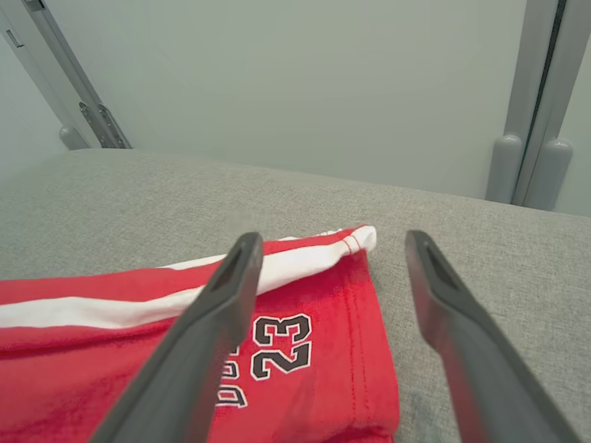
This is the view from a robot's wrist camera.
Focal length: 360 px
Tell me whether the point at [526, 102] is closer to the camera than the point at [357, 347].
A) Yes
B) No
B

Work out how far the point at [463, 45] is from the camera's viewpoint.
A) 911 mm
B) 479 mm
B

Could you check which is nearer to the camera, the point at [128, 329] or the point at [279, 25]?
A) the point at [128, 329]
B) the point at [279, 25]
A

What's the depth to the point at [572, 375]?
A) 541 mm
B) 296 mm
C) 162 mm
C

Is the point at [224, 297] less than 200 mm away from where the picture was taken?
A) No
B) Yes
B

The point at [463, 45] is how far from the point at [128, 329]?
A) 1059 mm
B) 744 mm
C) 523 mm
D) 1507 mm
C

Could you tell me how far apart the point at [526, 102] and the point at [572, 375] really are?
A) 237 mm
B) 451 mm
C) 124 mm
B

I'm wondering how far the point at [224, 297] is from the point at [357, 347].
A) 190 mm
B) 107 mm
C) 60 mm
B

